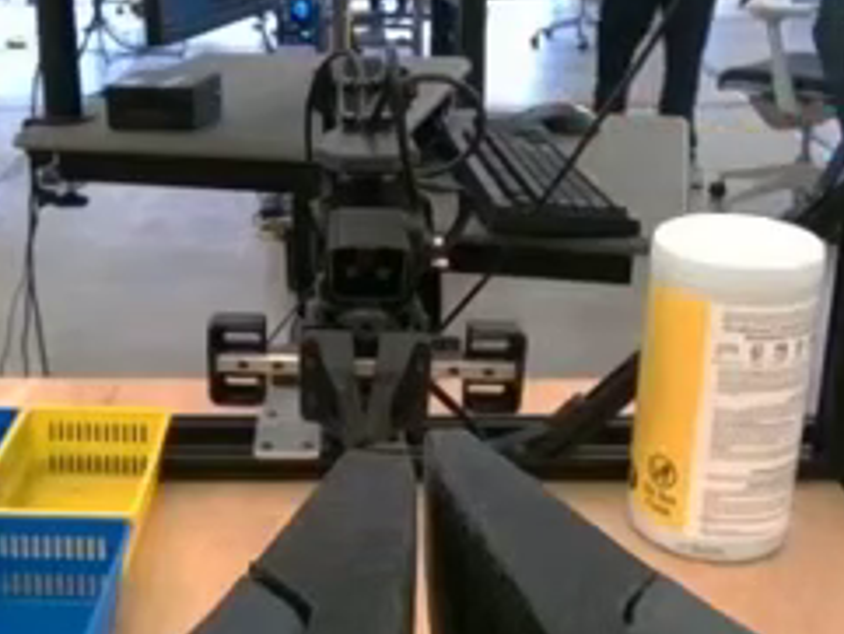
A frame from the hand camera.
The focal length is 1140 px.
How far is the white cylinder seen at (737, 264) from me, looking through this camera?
688 millimeters.
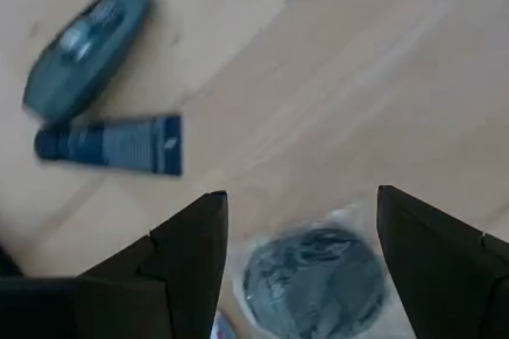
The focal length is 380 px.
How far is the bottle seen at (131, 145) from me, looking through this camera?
266 millimeters.
